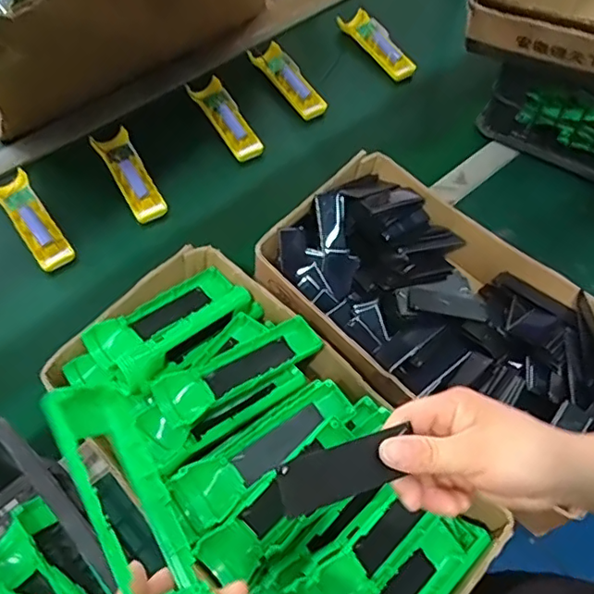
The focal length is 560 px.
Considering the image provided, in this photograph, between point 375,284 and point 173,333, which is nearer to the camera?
point 173,333

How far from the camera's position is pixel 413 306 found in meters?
0.61

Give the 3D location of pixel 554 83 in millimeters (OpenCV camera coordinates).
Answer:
(335, -277, 730)

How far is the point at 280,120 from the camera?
853mm

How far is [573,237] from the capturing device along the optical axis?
801 mm

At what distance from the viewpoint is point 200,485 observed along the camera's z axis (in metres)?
0.49

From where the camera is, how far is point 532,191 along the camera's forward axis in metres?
0.80

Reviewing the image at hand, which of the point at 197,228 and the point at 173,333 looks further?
the point at 197,228

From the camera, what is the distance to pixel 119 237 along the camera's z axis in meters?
0.73

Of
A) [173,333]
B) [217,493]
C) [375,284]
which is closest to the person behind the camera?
[217,493]

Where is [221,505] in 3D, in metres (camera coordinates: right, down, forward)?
(-0.064, 0.177, 0.476)

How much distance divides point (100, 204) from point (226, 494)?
1.451 feet

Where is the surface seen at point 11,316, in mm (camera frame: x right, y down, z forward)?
(-345, 24, 679)

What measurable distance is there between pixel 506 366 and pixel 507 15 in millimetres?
417

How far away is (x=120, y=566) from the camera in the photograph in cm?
26.1

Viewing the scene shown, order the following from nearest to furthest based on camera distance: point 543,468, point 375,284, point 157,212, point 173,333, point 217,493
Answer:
point 543,468 → point 217,493 → point 173,333 → point 375,284 → point 157,212

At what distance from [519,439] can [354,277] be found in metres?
0.34

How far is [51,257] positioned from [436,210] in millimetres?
477

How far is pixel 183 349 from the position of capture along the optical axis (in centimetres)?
56.3

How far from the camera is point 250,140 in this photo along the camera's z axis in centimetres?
79.9

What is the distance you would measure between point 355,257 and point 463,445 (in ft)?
1.13

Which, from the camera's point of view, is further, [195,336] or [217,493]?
[195,336]

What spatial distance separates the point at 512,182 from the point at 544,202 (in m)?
0.05
